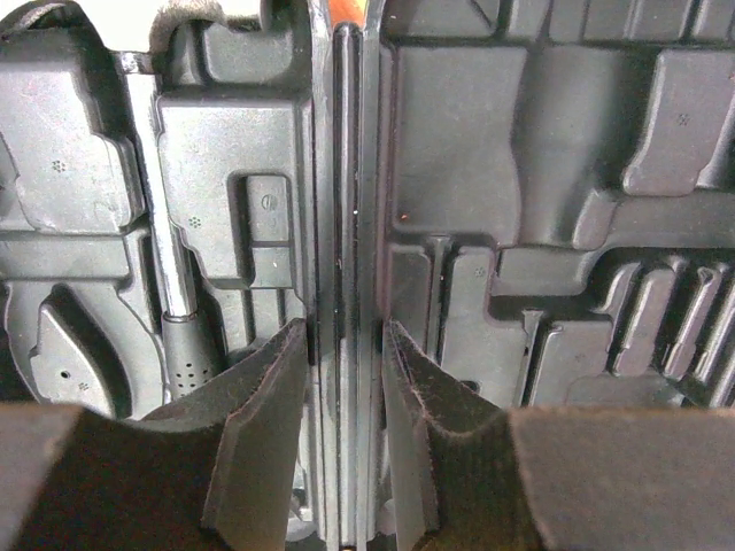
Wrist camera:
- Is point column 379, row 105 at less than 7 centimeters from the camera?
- no
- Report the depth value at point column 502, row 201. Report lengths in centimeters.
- 14.0 centimeters
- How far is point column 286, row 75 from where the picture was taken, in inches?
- 4.9 inches
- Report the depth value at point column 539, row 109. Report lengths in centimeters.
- 13.1 centimeters
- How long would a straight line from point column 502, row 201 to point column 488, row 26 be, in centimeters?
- 5.0 centimeters
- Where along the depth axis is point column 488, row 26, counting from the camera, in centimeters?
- 12.2 centimeters
